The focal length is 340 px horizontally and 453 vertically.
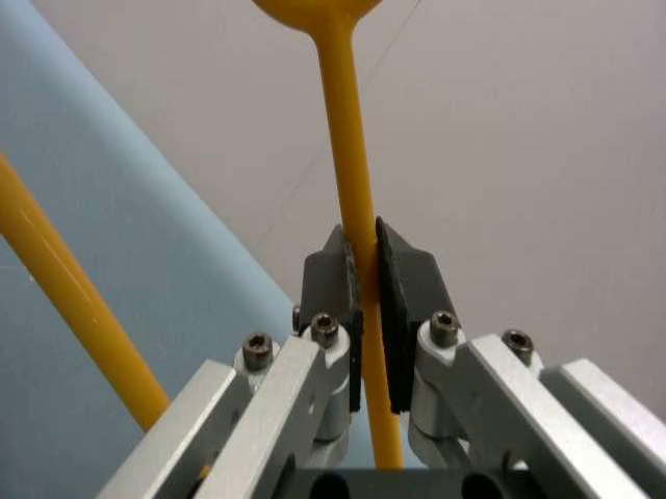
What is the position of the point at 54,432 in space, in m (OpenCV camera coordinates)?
(-0.382, 0.189, 0.461)

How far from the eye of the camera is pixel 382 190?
592 mm

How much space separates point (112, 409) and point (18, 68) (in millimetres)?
443

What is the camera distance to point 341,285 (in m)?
0.10

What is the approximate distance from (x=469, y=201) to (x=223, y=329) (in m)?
0.44

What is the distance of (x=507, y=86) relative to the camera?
1.961ft

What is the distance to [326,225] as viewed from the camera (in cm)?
63.7

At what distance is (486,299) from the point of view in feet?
1.88

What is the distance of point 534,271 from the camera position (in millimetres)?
575

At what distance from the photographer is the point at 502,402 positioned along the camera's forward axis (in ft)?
0.21

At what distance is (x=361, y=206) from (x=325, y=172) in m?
0.53

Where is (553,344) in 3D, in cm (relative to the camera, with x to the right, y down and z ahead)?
(37.2, 11.7, 56.1)

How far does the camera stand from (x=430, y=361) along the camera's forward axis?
0.09 meters

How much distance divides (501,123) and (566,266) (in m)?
0.21

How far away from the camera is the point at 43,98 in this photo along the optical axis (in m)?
0.53

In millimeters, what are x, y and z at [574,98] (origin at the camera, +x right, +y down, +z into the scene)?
(431, -203, 591)

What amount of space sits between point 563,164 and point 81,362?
2.632 feet

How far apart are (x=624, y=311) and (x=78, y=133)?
2.971 ft
